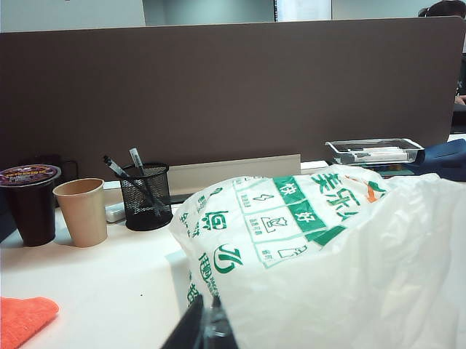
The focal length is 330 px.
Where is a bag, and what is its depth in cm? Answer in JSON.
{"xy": [330, 258], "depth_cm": 21.5}
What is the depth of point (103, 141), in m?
0.73
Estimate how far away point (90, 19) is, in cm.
200.3
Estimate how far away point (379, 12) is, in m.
4.15
